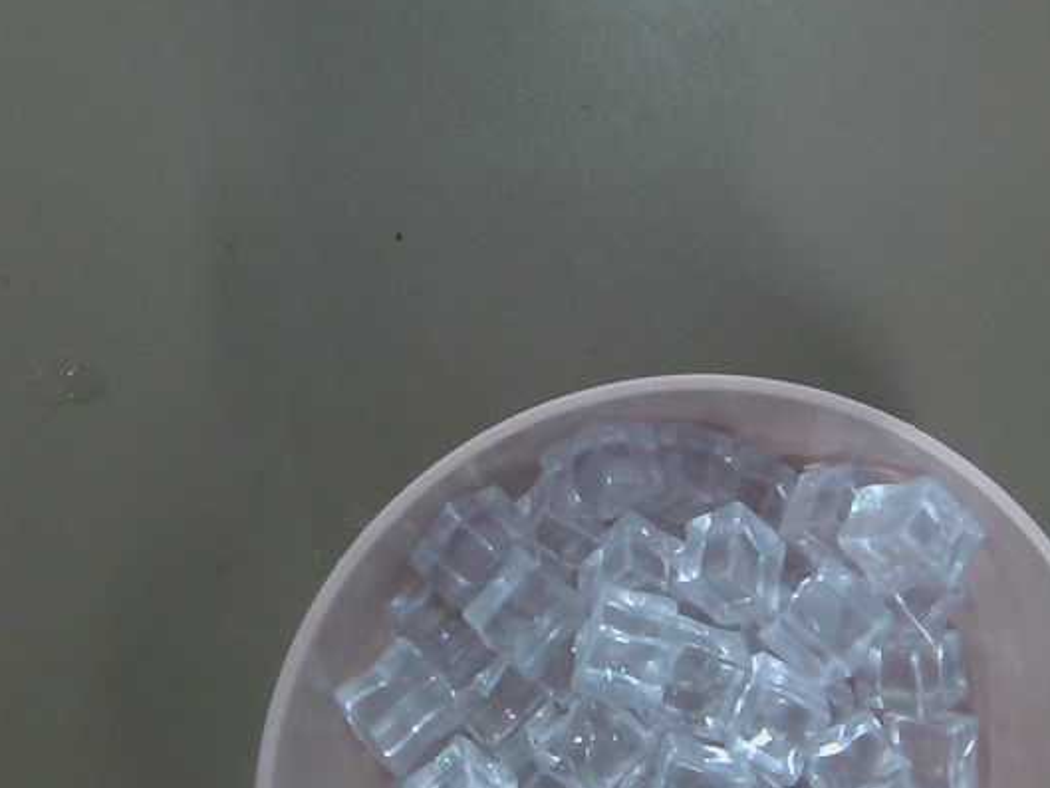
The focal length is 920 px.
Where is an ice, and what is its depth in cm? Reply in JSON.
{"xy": [399, 705], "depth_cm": 23.8}
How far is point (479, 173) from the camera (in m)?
0.300
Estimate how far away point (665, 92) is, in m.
0.300
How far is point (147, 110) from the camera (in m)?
0.297
